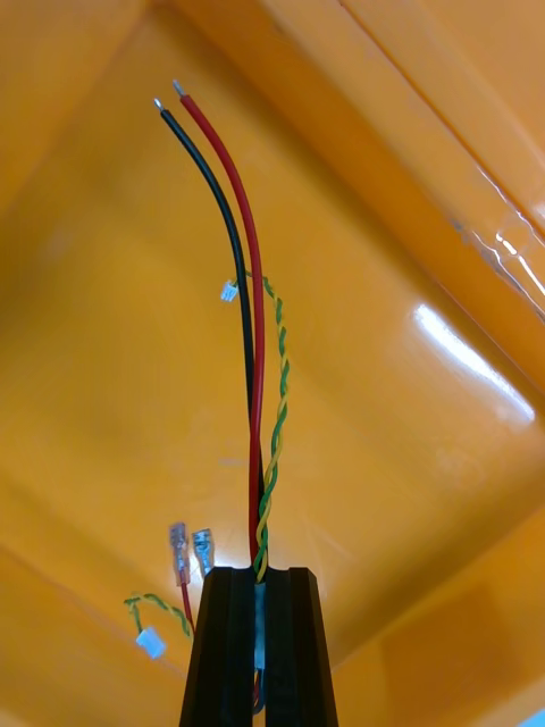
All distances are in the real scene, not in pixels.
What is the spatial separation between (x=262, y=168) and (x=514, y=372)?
156mm

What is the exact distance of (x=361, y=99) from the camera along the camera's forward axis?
13.0 centimetres

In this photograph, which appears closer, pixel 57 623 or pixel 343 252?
pixel 343 252

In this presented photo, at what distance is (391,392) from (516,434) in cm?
7.1

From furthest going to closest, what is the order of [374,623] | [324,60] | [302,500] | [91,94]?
[374,623], [302,500], [91,94], [324,60]

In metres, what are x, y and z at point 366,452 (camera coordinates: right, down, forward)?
(0.054, 0.047, 0.234)

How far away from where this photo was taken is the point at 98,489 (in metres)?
0.241

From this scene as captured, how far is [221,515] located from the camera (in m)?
0.245

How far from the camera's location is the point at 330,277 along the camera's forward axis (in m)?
0.208

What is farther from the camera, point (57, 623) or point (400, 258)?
point (57, 623)

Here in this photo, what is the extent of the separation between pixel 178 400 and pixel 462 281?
14.1 cm

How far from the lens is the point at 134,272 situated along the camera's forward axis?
208mm

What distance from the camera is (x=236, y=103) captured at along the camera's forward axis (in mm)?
188

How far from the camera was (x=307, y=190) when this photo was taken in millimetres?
198

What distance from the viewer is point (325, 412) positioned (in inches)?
8.95

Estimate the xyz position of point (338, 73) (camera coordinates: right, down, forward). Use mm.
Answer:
(22, -83, 128)

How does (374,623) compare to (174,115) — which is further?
(374,623)

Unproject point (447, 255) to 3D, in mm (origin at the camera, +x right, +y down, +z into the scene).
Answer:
(70, -41, 168)

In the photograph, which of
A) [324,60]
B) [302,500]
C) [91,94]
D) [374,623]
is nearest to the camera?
[324,60]

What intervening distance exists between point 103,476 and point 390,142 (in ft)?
0.673

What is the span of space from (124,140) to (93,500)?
0.594ft

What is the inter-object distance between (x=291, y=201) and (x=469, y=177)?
3.24 inches

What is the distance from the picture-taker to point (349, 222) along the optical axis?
0.202 meters
